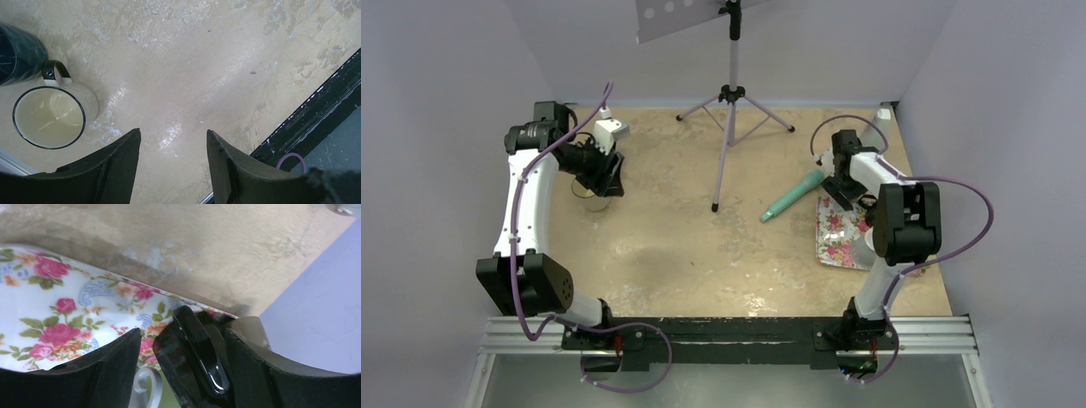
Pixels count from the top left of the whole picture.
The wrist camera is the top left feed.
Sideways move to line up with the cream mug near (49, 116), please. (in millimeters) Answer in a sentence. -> The sideways correction needed to align the end effector with the cream mug near (49, 116) is 220mm left.
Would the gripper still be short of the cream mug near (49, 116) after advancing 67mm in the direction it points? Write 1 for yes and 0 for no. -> 1
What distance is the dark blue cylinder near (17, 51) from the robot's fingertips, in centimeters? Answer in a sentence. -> Right now, the dark blue cylinder near (17, 51) is 23.3cm from the gripper tips.
